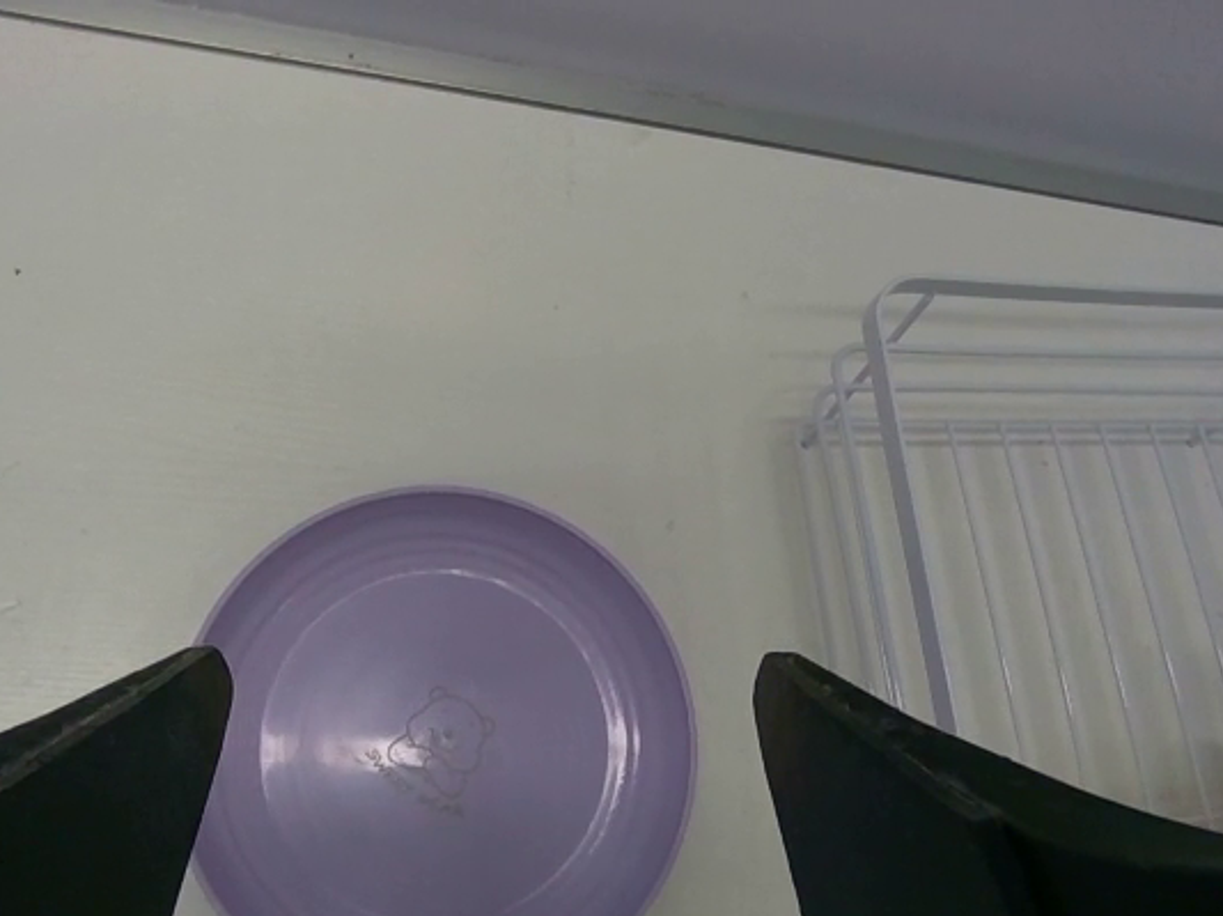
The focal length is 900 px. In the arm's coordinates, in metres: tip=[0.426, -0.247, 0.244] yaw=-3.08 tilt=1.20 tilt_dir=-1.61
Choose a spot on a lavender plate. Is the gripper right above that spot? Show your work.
Lavender plate: pixel (446, 820)
Where the gripper would land: (376, 769)
Offset right in the image ≈ 0.028 m
Offset up in the image ≈ -0.020 m
Image right, in the arm's axes = (cos(yaw), sin(yaw)) = (cos(-3.08), sin(-3.08)) = (-0.998, -0.062)
Image up, in the arm's axes = (-sin(yaw), cos(yaw)) = (0.062, -0.998)
Move = offset right * image right + offset up * image up = 0.028 * (-0.998, -0.062) + (-0.020) * (0.062, -0.998) = (-0.029, 0.018) m
Target = tip + move = (0.426, -0.247) + (-0.029, 0.018) = (0.397, -0.229) m
Distance to move = sqrt((-0.029)^2 + 0.018^2) = 0.034 m
Lined up (within 0.02 m)? 0.034 >= 0.02, so no
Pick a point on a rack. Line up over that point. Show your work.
Rack: pixel (1035, 460)
Where the gripper would land: (376, 769)
Offset right in the image ≈ 0.325 m
Offset up in the image ≈ 0.159 m
Image right, in the arm's axes = (cos(yaw), sin(yaw)) = (cos(-3.08), sin(-3.08)) = (-0.998, -0.062)
Image up, in the arm's axes = (-sin(yaw), cos(yaw)) = (0.062, -0.998)
Move = offset right * image right + offset up * image up = 0.325 * (-0.998, -0.062) + 0.159 * (0.062, -0.998) = (-0.314, -0.179) m
Target = tip + move = (0.426, -0.247) + (-0.314, -0.179) = (0.112, -0.426) m
Distance to move = sqrt((-0.314)^2 + (-0.179)^2) = 0.361 m
Lined up to begin with (within 0.02 m)? 0.361 >= 0.02, so no
